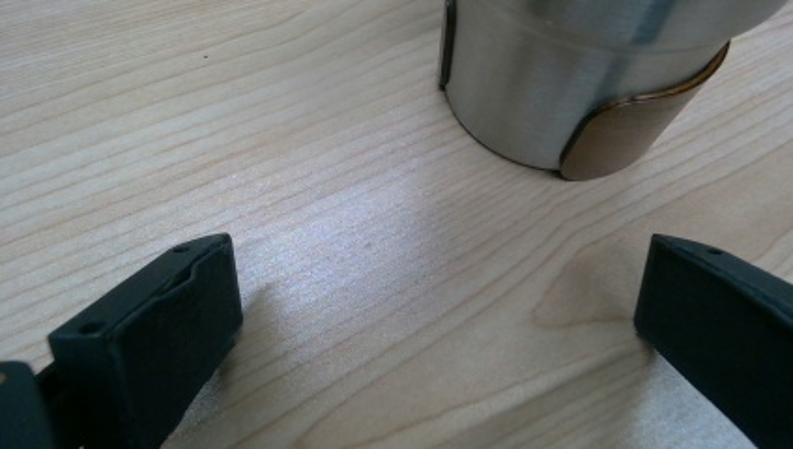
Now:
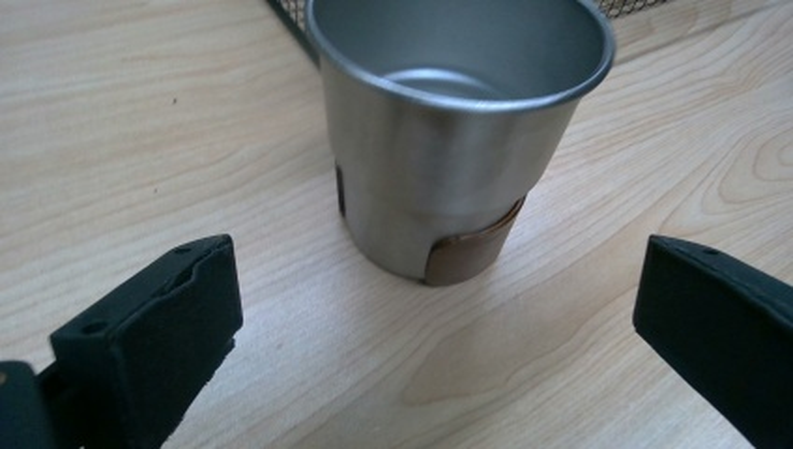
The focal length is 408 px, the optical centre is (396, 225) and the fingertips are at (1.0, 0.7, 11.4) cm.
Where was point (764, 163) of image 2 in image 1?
out of view
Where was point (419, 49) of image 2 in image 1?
out of view
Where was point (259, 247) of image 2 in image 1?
[335, 126]
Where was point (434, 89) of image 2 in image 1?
out of view
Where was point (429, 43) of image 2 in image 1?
out of view
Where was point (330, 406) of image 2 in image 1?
[438, 323]
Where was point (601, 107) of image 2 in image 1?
out of view
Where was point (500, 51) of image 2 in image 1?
out of view
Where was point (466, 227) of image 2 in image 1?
[654, 78]
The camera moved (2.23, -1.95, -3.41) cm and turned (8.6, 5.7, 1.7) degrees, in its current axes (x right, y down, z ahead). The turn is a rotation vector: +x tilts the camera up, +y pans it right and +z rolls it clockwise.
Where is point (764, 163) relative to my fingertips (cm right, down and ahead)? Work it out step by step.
Match in image 1: out of view, so can't triangulate
Depth by eye ≈ 20.6 cm
Right of the camera ≈ 18.8 cm
Down from the camera ≈ -3.1 cm
From the fingertips = (right, down, depth) - fingertips = (18.8, -3.1, 20.6) - (1.0, 0.7, 11.4) = (17.8, -3.8, 9.2) cm
Is that point where the fingertips would close? no
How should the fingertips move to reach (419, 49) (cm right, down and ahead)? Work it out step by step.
Match in image 1: out of view, so can't triangulate
Depth by eye ≈ 14.6 cm
Right of the camera = (x - centre x) · depth / focal length = (419 - 396) · 14.6 / 408 = 0.8 cm
Down from the camera = (y - centre y) · depth / focal length = (49 - 225) · 14.6 / 408 = -6.3 cm
From the fingertips = (right, down, depth) - fingertips = (0.8, -6.3, 14.6) - (1.0, 0.7, 11.4) = (-0.2, -7.0, 3.2) cm
Is that point where the fingertips would close? no
